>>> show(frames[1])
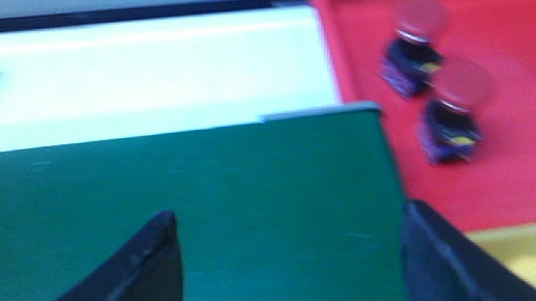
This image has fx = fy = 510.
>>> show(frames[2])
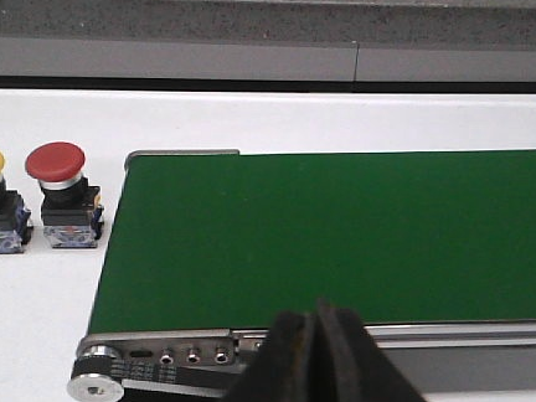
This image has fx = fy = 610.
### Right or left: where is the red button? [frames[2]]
Left

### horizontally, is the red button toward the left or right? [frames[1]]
Right

